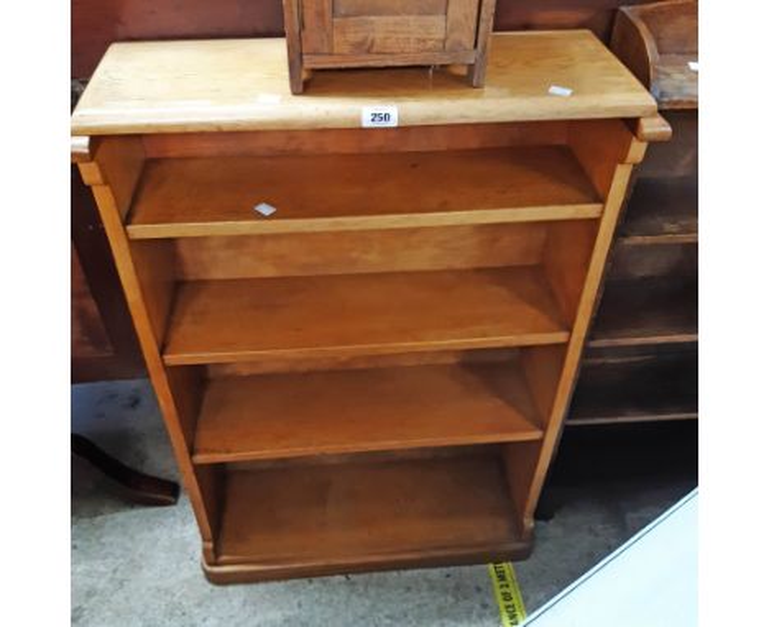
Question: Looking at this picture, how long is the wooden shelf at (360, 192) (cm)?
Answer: I'd say 69.2 centimetres.

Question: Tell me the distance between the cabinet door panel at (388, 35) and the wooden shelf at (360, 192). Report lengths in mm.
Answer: I get 265 millimetres.

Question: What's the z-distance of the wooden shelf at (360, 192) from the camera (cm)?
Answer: 156.1 centimetres, roughly.

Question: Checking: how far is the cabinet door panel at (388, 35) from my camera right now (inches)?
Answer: The camera is 54.5 inches from the cabinet door panel at (388, 35).

